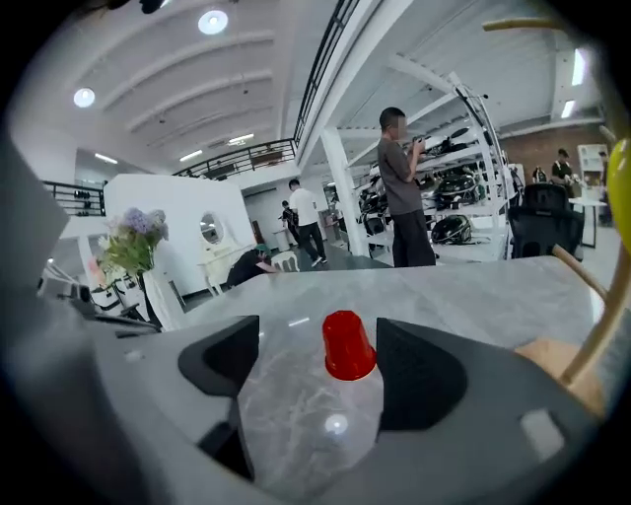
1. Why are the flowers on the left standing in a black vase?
The vase holding the flowers is actually white, not black.
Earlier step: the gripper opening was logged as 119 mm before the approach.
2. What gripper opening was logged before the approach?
The logged gripper opening was 119 mm.
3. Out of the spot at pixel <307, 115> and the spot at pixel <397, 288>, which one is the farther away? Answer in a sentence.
Of the two, the spot at pixel <307, 115> and the spot at pixel <397, 288>, the farther is the spot at pixel <307, 115>.
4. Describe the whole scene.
A gripper is held over a grey marbled table in a bright, white, high-ceilinged room. Behind the table are several people, shelves holding assorted gear, and an upper level with dark railings. Flowers stand on the left, and a black chair is on the right.
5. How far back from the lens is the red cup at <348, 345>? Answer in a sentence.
Looking through the camera, the red cup at <348, 345> is about 15.3 cm away.
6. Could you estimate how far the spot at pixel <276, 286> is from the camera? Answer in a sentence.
By my estimate, the spot at pixel <276, 286> is 55.2 cm from the camera.
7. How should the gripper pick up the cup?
Close the jaws gently on opposite sides of the cup so that it isn't crushed or tipped over.
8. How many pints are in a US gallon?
Eight pints.
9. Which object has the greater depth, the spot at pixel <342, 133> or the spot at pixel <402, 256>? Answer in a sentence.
Given the spot at pixel <342, 133> and the spot at pixel <402, 256>, the farther one from the lens is the spot at pixel <342, 133>.
